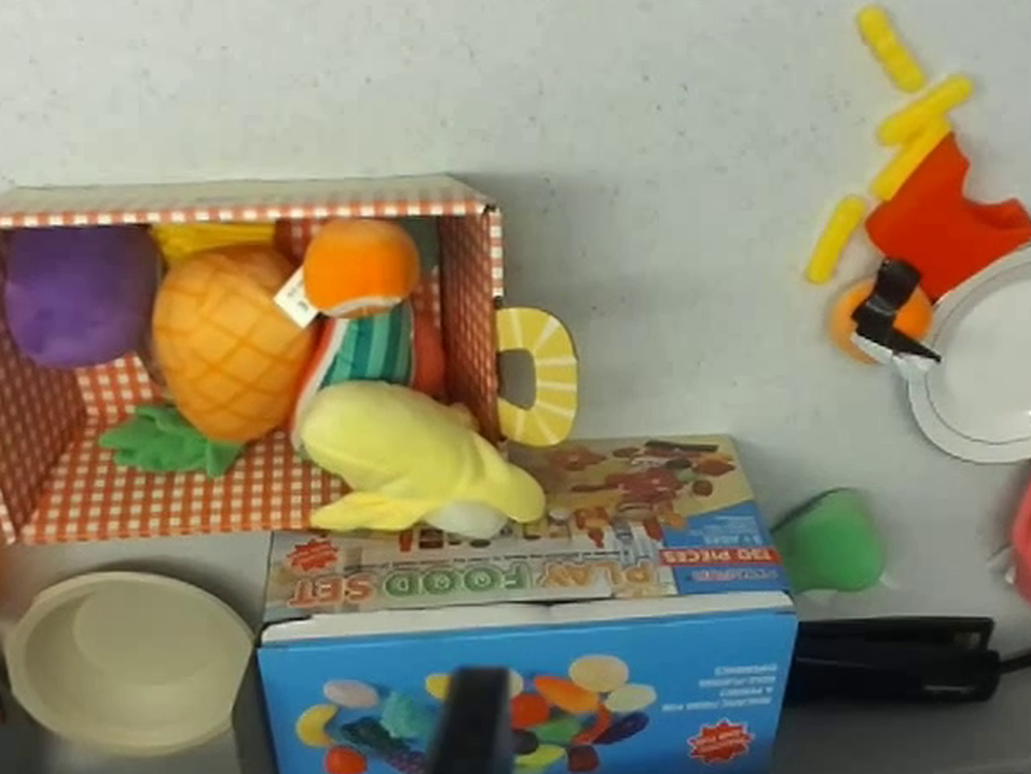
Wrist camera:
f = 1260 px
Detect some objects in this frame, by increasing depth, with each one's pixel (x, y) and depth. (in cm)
- yellow plush banana: [406, 458], 59.3 cm
- purple plush fruit: [74, 297], 60.5 cm
- plush pineapple: [228, 357], 60.9 cm

